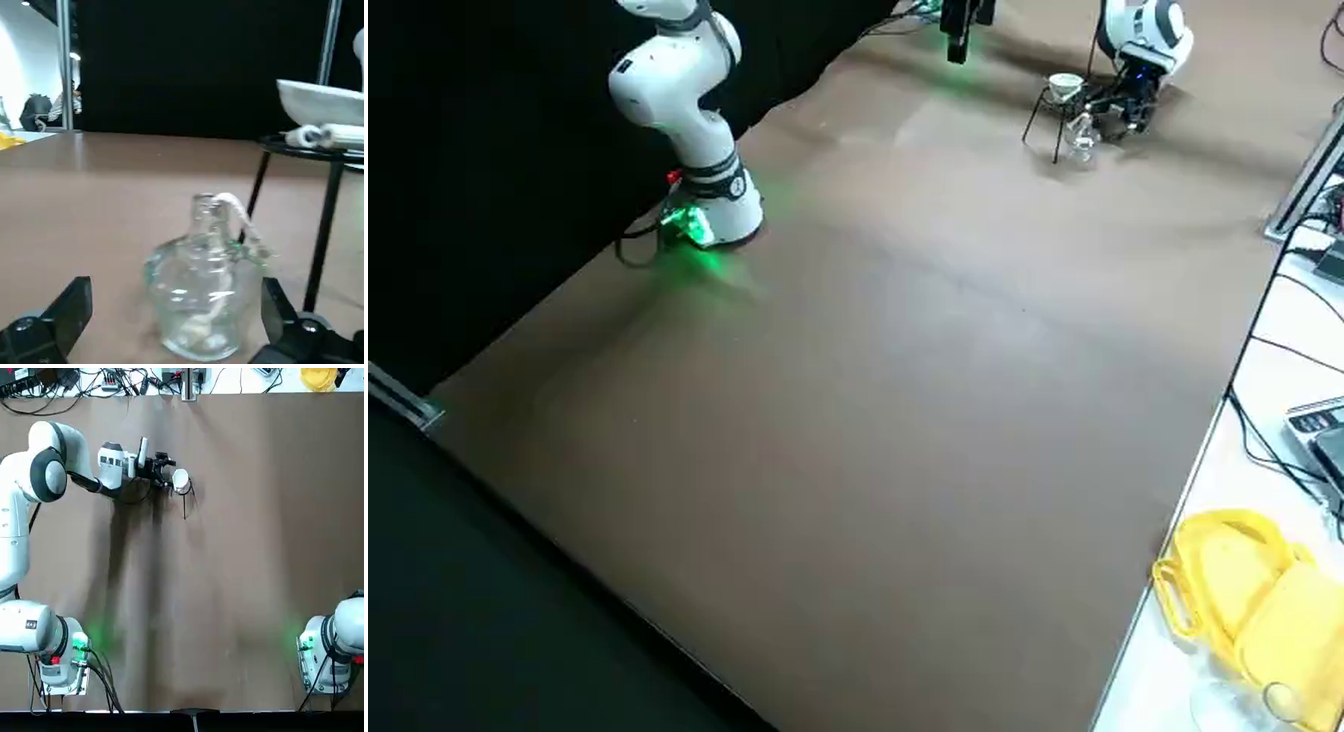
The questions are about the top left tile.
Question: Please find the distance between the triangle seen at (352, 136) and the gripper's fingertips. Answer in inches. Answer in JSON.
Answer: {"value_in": 4.4}

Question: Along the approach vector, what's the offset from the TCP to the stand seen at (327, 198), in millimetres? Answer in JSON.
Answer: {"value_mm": 6}

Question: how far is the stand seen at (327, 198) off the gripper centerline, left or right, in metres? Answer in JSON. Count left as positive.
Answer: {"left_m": -0.079}

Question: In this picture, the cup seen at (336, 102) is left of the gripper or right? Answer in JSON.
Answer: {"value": "right"}

